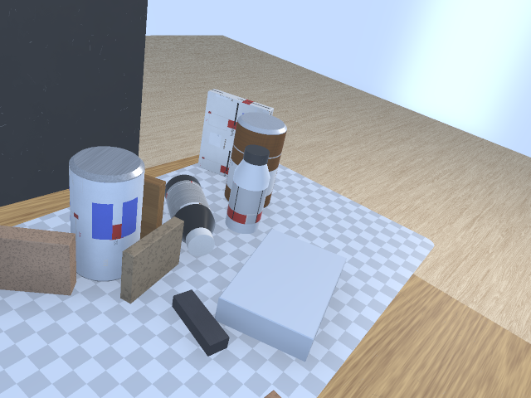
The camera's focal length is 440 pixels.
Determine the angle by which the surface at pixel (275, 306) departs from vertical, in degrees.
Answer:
90
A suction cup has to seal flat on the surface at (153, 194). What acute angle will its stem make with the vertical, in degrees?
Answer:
90
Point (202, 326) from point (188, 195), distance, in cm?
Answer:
17.5
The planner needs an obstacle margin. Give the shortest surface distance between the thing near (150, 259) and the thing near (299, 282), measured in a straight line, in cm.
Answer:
7.1
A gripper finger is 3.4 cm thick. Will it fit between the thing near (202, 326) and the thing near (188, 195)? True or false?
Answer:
True
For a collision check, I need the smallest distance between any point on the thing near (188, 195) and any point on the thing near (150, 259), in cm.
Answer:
0.8
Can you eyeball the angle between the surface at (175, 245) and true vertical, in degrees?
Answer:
0
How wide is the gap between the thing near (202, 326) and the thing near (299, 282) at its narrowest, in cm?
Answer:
0.7
